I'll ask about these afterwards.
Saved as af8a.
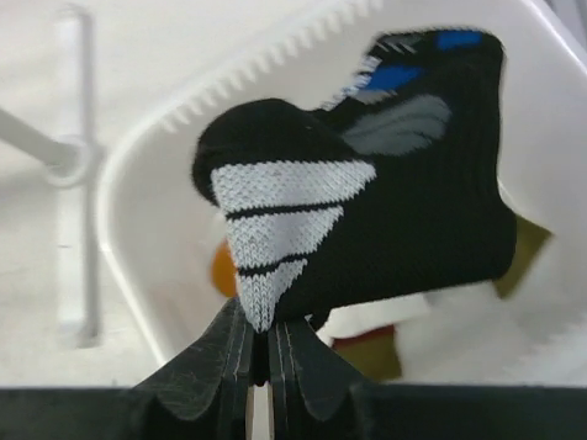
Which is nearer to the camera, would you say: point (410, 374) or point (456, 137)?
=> point (456, 137)
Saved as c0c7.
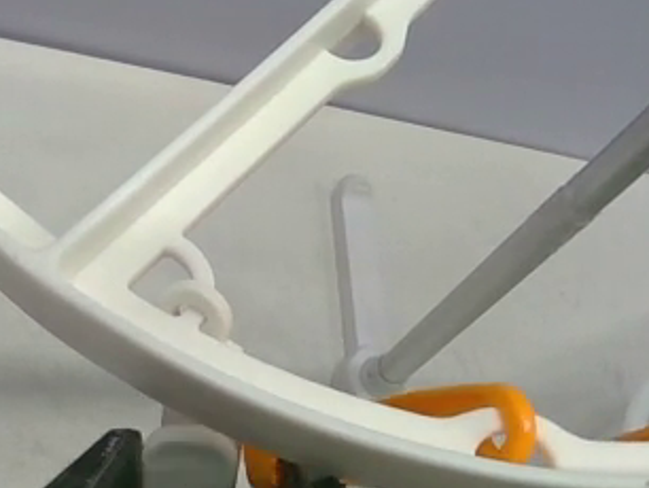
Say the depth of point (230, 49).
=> 727 millimetres
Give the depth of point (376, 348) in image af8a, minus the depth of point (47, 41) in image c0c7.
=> -274 millimetres
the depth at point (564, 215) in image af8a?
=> 403 millimetres
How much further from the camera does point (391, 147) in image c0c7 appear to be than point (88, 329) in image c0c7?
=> 683 millimetres
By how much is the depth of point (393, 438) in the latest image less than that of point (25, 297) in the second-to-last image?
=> 362 millimetres
